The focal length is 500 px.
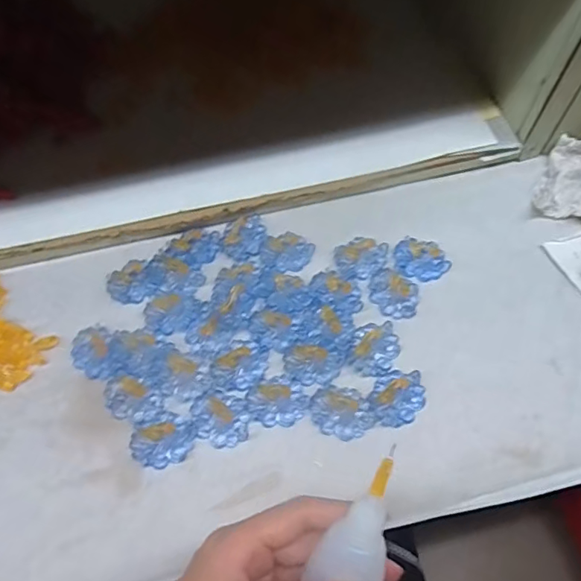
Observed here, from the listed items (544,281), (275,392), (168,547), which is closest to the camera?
(168,547)

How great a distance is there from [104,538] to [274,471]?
100mm

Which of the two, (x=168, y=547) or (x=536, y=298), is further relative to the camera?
(x=536, y=298)

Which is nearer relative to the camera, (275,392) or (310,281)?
(275,392)

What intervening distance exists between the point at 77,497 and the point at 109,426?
41 mm

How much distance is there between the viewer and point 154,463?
29.2 centimetres

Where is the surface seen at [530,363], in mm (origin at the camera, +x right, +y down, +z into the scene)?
(153, 46, 317)

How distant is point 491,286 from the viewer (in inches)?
13.52

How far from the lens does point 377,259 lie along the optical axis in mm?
351

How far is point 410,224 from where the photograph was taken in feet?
1.198

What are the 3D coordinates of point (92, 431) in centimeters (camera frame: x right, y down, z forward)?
(-12.0, 8.5, 30.2)

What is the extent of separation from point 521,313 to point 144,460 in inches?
10.12

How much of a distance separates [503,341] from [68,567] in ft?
0.949

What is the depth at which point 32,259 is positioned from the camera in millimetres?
349

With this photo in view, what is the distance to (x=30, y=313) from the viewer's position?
0.340m

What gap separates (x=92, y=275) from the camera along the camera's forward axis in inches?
13.59

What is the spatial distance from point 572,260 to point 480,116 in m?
0.127

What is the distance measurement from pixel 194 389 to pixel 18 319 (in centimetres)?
13.5

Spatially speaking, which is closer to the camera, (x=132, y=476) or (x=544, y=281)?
(x=132, y=476)

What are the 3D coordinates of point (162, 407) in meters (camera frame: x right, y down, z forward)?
(-0.078, 0.072, 0.305)

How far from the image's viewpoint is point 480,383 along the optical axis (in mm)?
312

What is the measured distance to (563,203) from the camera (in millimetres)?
364

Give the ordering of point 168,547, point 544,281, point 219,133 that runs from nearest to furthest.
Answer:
point 168,547, point 544,281, point 219,133
